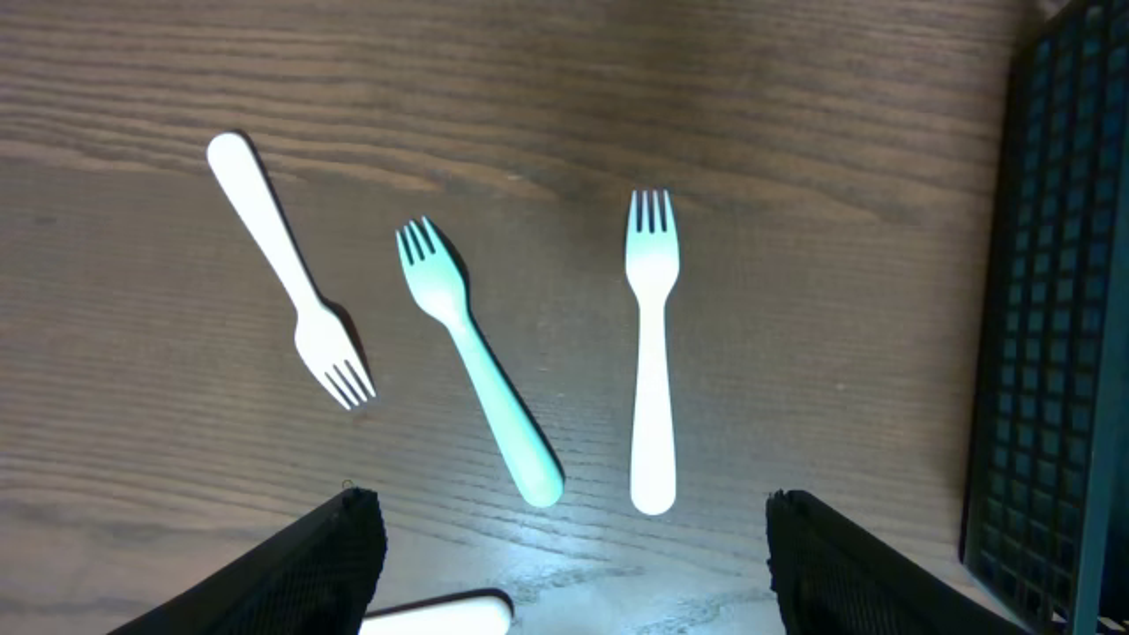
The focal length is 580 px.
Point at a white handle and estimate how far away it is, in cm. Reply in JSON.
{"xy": [233, 161], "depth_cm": 29.9}
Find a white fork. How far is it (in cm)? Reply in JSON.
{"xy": [653, 237], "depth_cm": 27.8}
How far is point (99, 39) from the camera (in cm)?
30.9
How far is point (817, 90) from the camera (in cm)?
28.6
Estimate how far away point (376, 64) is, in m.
0.299
